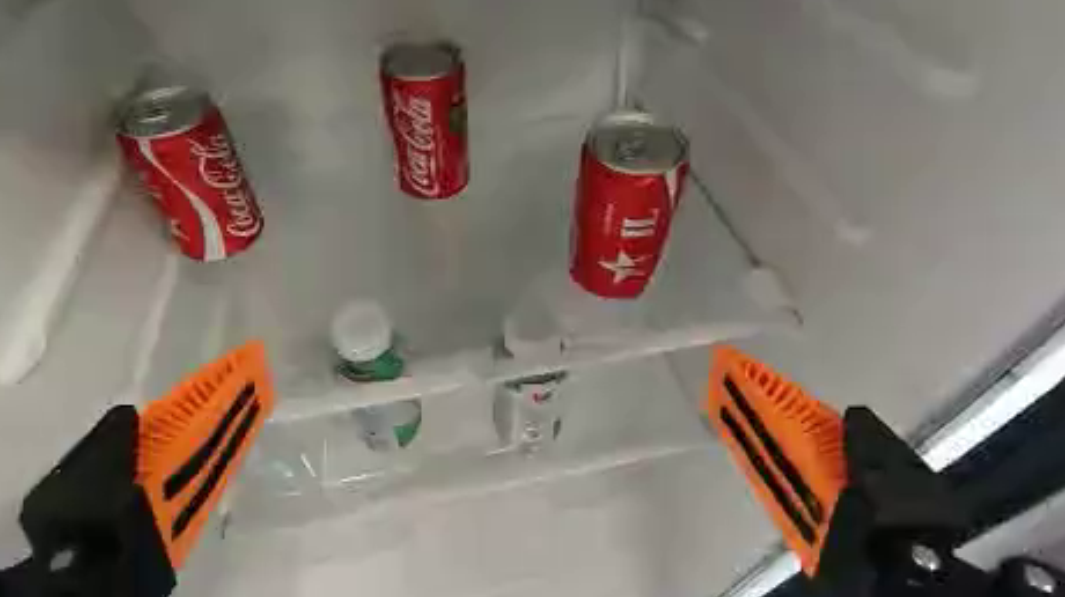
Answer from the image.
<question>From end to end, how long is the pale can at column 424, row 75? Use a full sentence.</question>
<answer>The estimate for the length of the pale can at column 424, row 75 is 4.3 inches.</answer>
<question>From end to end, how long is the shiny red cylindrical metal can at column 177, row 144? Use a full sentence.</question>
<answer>The estimate for the length of the shiny red cylindrical metal can at column 177, row 144 is 4.4 inches.</answer>
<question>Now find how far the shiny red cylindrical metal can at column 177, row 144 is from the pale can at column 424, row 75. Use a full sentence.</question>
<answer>The segment joining the pale can at column 424, row 75 and the shiny red cylindrical metal can at column 177, row 144 has a length of 5.9 inches.</answer>
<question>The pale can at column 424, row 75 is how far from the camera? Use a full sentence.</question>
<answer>The distance from the camera to the pale can at column 424, row 75 is 13.8 inches.</answer>
